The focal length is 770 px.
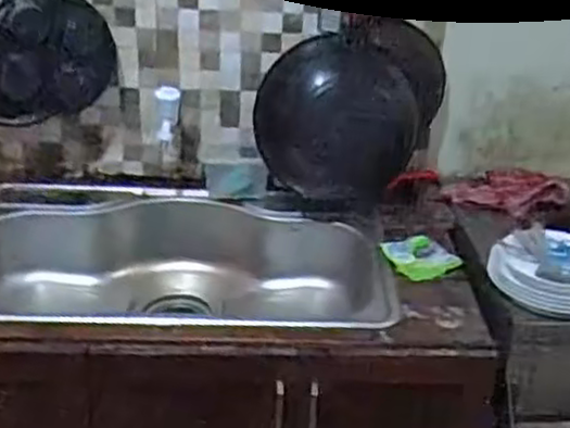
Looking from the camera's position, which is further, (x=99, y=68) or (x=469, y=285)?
(x=99, y=68)

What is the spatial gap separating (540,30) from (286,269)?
75.3 centimetres

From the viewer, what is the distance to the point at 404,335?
4.123ft

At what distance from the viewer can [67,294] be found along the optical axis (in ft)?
5.495

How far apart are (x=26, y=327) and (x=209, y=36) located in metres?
0.699

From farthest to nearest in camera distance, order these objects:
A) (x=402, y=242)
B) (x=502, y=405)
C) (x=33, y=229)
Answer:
(x=33, y=229) > (x=402, y=242) > (x=502, y=405)

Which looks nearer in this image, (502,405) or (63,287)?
(502,405)

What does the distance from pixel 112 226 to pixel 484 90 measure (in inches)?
34.11

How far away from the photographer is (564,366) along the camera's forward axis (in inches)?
51.33

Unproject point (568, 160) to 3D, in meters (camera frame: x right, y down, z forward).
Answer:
(0.643, -0.122, 1.718)

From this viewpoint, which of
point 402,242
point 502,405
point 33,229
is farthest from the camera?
point 33,229

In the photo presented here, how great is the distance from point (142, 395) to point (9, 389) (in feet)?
0.744

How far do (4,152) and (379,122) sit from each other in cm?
79.9

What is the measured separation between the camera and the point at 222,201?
1683 mm

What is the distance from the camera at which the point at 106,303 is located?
168.8 centimetres

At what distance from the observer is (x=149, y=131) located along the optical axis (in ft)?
5.581

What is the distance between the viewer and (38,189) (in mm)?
1674

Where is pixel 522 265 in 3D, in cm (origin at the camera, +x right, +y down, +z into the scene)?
(42.2, 9.2, 134.7)

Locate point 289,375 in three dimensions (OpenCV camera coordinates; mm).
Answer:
(7, 261, 1246)

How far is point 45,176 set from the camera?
1.696 metres

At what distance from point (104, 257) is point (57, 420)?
0.484 m

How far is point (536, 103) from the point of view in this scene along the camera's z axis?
1.689 meters
